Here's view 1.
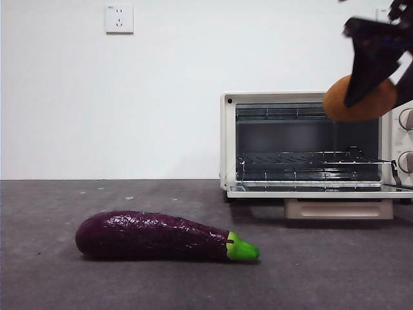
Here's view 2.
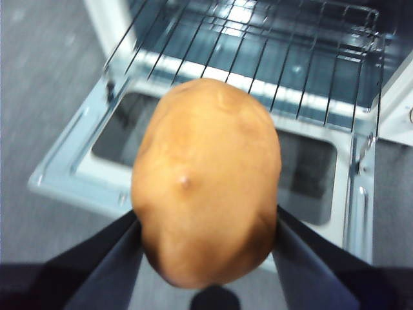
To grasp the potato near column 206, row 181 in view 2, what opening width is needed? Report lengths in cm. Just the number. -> 5.3
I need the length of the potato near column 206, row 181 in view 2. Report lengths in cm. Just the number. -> 7.6
